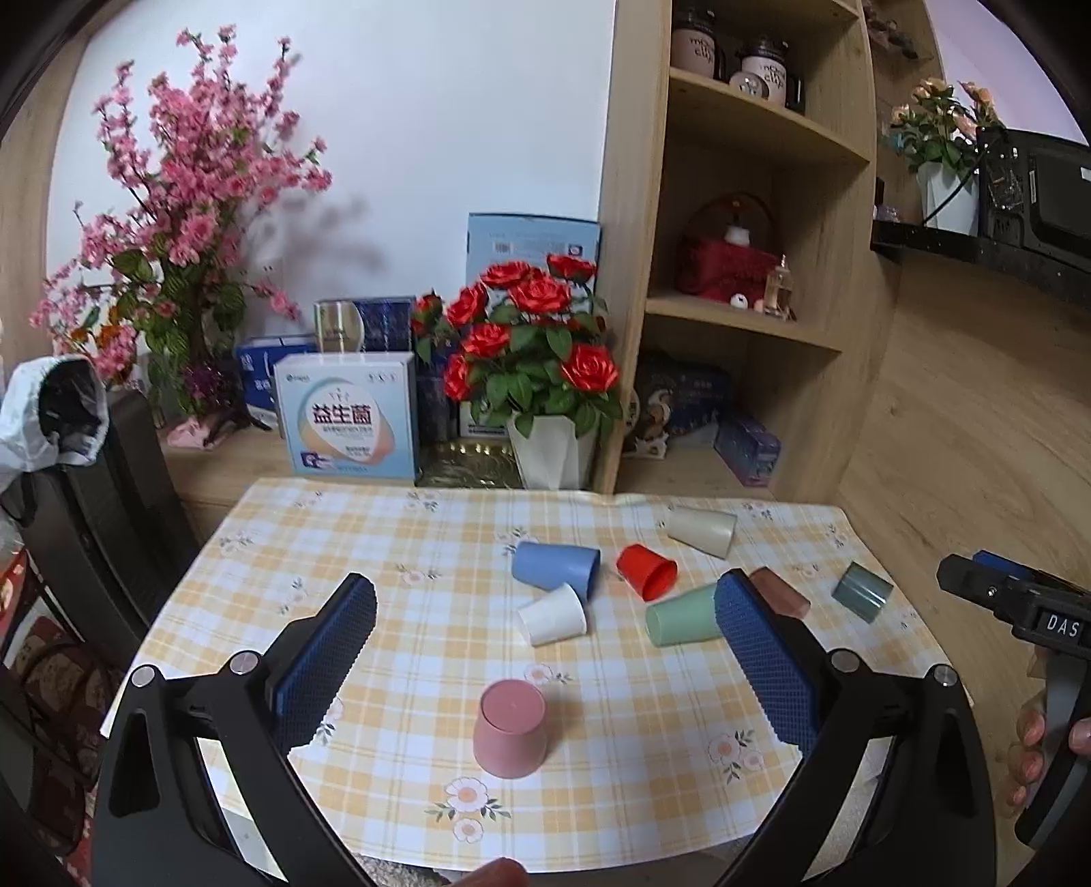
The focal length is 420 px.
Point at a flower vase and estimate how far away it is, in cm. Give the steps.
Location: (554, 460)
Opposite edges: (515, 453), (593, 453)
Span in the image = 593 - 515 = 78 px
True span ≈ 13.3 cm
Distance from the camera = focal length × true span / span in the image = 420 × 13.3 / 78 = 71.6 cm
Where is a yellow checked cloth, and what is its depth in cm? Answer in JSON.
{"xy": [668, 759], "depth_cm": 32.6}
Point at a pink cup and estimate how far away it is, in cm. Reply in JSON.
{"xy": [509, 734], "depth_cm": 26.5}
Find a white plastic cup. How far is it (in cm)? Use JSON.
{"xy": [554, 617], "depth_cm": 43.7}
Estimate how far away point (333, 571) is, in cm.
51.6
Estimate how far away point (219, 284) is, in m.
0.707
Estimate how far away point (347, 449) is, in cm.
74.3
